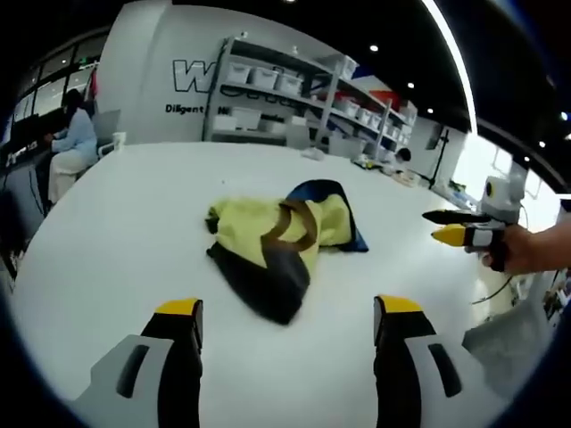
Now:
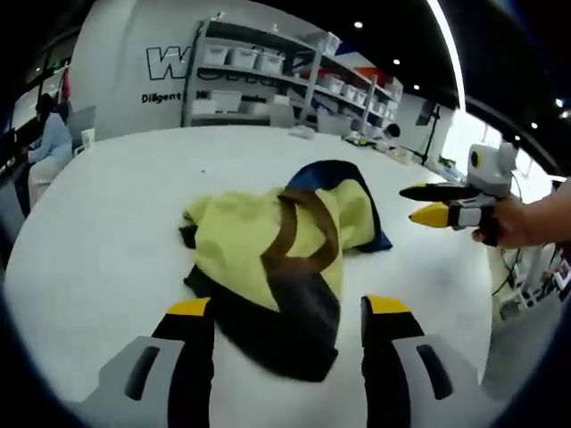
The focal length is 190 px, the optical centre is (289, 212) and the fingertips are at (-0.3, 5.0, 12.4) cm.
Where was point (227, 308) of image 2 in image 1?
[233, 267]
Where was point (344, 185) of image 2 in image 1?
[330, 199]
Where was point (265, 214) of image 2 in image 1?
[267, 215]
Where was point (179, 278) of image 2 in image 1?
[203, 252]
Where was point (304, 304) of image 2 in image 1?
[283, 266]
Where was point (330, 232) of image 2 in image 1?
[311, 228]
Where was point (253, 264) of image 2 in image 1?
[255, 240]
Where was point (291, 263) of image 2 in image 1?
[279, 243]
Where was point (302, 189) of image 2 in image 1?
[297, 199]
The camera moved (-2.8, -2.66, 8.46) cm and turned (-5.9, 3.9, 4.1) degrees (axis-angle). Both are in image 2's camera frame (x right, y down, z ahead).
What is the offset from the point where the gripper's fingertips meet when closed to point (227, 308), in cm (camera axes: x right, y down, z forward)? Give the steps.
In image 1: (233, 267)
Lens distortion: too large to triangulate
Depth by eye ≈ 13.1 cm
Right of the camera ≈ -4.8 cm
Down from the camera ≈ 7.6 cm
From the fingertips = (right, down, depth) - fingertips = (-4.8, 7.6, 13.1) - (-0.3, 5.0, 12.4) = (-4.5, 2.6, 0.7) cm
If I closed now, would that point be between the fingertips? no
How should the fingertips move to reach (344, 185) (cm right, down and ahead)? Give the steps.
In image 1: (330, 199)
Lens distortion: small
With the camera's turn undone = (330, 199) rotated by (5.9, -3.9, -4.1) degrees = (315, 177)
Parallax in x = 315 - 344 = -29 px
Pixels from centre = 315 - 289 = 26 px
Depth = (focal length · move right - pixels from centre · move ahead) / parallax = (190 · (-2.8) - 26 · 8.46) / (-29) = (-532 - 219.96) / (-29) = -751.96 / (-29) = 25.9 cm
Right of the camera ≈ 7.9 cm
Down from the camera ≈ -3.8 cm
From the fingertips = (right, down, depth) - fingertips = (7.9, -3.8, 25.9) - (-0.3, 5.0, 12.4) = (8.2, -8.8, 13.5) cm
If I closed now, would that point be between the fingertips? no
